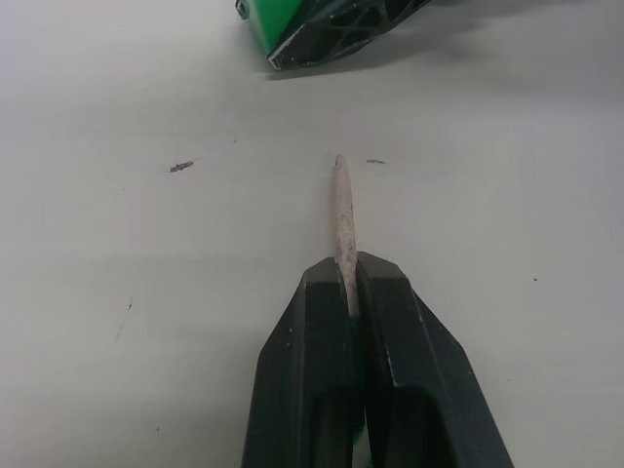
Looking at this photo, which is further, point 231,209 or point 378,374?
point 231,209

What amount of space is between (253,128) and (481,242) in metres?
0.076

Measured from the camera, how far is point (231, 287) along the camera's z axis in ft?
0.320

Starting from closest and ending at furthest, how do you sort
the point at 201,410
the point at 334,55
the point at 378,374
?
1. the point at 378,374
2. the point at 201,410
3. the point at 334,55

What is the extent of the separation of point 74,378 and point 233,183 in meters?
0.063

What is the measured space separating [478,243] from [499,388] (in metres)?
0.036

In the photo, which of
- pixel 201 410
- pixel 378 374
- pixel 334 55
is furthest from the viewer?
pixel 334 55

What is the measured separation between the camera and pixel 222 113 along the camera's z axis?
0.127 meters

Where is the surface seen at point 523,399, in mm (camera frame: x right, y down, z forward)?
(46, 36, 83)

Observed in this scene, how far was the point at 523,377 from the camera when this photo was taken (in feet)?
0.279

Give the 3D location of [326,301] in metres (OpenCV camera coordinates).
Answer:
(0.003, 0.013, 0.073)

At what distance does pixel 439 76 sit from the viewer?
0.428 ft

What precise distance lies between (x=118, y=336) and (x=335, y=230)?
0.198ft

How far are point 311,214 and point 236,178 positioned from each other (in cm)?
2.6

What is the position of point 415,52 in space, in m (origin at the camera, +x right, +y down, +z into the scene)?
(0.037, -0.065, 0.137)

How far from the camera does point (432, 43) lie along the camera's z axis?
139mm

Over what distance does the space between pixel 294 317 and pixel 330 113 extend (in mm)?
76

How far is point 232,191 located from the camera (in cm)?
11.2

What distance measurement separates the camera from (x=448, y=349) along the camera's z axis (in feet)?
0.213

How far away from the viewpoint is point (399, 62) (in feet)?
0.442

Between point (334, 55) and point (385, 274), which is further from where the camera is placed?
point (334, 55)

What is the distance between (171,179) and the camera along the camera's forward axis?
11.5cm
